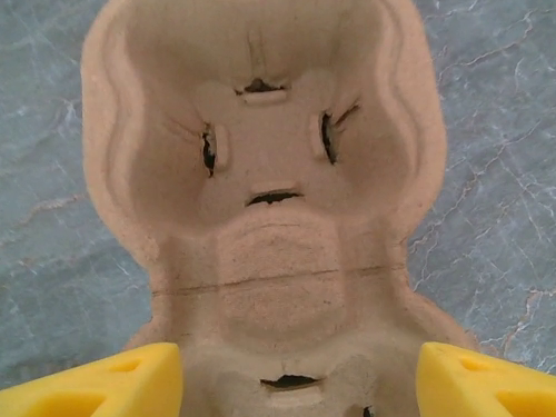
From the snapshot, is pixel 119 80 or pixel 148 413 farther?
pixel 119 80

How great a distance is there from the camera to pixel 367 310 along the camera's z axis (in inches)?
4.71

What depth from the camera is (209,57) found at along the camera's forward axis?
15.2 centimetres

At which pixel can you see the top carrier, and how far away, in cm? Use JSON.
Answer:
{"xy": [265, 181], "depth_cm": 16.4}

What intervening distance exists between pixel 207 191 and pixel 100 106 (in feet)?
0.154

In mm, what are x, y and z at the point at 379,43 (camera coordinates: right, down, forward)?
(33, -53, 137)

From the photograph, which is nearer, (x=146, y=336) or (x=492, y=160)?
(x=146, y=336)

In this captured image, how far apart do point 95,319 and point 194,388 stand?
4.22 inches

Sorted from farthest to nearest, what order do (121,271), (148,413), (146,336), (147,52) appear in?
(121,271) > (147,52) > (146,336) > (148,413)

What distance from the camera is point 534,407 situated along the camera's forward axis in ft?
0.224

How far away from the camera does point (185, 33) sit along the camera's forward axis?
0.471 feet

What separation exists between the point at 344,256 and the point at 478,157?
149 mm

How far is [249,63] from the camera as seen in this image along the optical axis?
0.159m

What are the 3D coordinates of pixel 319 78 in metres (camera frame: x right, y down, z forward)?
(0.016, -0.050, 0.166)

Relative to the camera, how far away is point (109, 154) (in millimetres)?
128

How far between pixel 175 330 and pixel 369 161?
0.267ft

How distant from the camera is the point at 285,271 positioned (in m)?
0.121

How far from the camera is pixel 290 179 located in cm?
16.5
